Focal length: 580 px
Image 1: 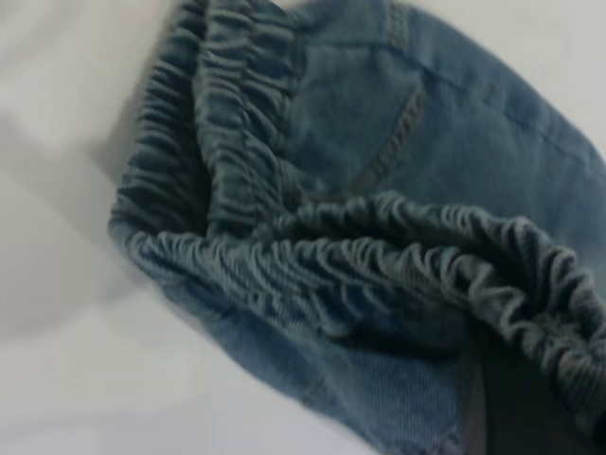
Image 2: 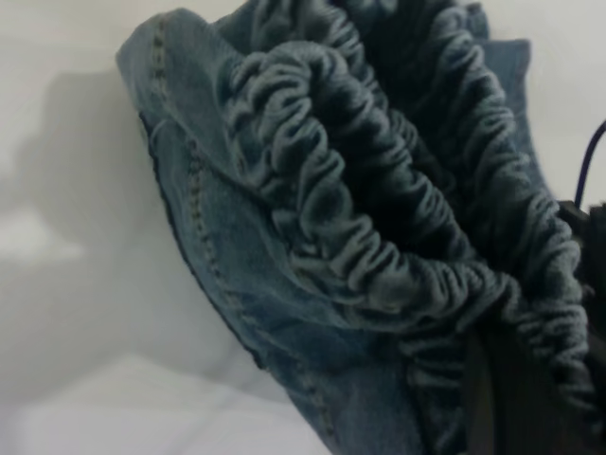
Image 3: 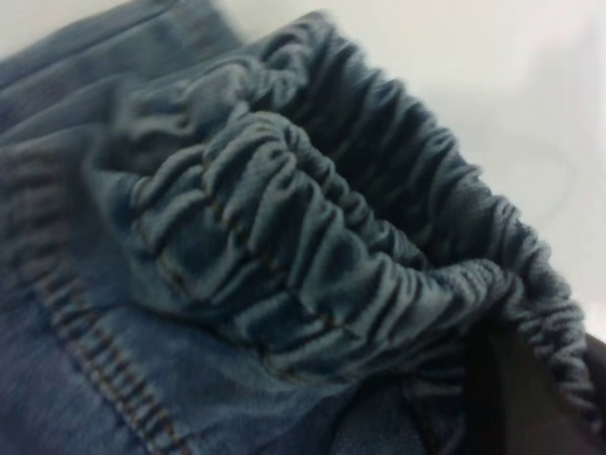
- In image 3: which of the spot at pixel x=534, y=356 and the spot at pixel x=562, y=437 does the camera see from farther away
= spot at pixel x=534, y=356
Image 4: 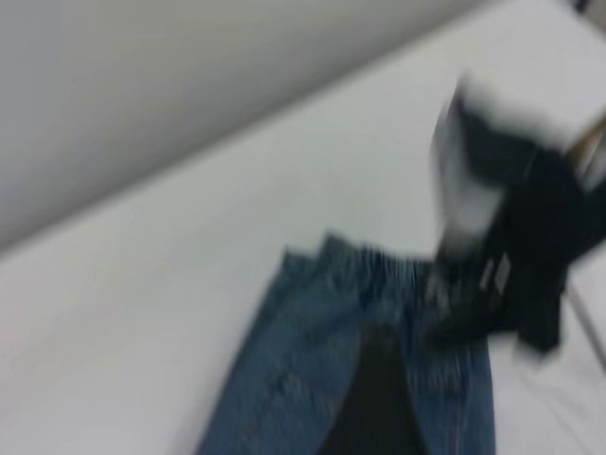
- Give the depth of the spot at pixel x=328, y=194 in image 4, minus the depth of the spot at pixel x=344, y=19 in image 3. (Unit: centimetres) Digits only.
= 43.1
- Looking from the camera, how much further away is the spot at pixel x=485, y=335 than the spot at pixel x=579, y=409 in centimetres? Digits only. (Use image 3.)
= 2.4
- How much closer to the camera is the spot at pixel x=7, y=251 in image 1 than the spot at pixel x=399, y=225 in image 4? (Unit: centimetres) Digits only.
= 46.0
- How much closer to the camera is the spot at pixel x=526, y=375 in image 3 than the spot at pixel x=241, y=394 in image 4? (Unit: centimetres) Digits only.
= 43.4
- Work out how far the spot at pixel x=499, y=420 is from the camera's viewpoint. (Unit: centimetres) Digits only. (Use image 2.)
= 9.0
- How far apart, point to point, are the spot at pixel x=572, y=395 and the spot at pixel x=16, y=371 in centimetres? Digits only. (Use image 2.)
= 29.2
